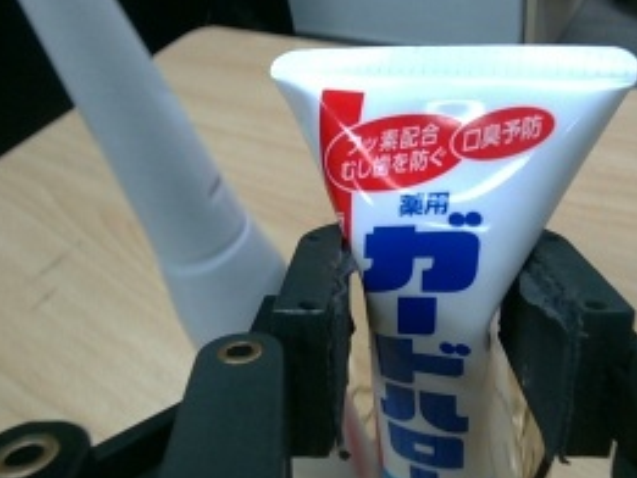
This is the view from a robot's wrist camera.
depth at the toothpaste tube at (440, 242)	3.3 inches
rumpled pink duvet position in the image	rumpled pink duvet not visible
